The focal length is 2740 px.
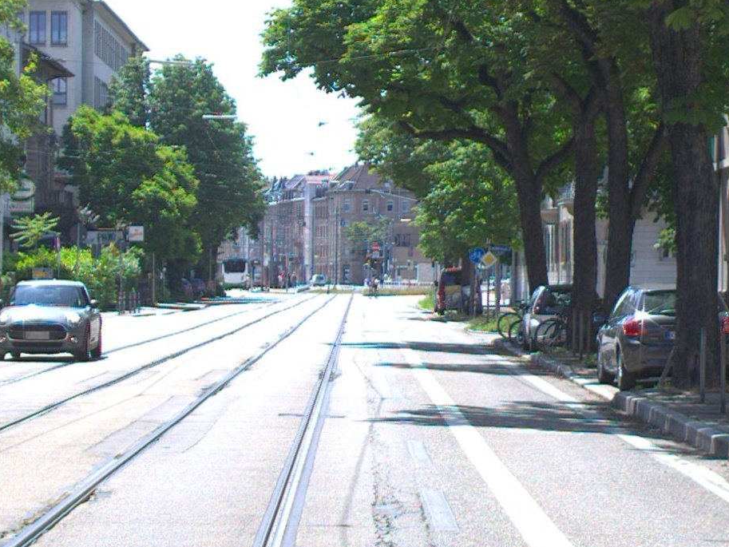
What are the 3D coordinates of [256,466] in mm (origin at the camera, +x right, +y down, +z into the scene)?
(-868, 1544, 21975)

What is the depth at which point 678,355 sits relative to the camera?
3830cm

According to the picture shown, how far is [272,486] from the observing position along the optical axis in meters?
20.0

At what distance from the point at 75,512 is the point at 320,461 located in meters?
5.44

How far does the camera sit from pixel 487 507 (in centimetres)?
1847

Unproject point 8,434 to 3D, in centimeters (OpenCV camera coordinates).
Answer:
(-344, 154, 2641)

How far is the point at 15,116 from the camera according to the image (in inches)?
2651

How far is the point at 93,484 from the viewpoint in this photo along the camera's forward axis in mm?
19898

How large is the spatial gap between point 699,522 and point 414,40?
44.0m

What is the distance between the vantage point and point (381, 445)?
1001 inches

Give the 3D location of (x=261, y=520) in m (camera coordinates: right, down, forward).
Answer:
(-0.65, 1.55, 17.31)

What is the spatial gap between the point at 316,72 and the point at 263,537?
2042 inches

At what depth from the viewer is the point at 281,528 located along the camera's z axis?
55.2 ft

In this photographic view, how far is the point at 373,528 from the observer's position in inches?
663

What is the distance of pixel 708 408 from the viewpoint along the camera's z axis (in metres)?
31.2
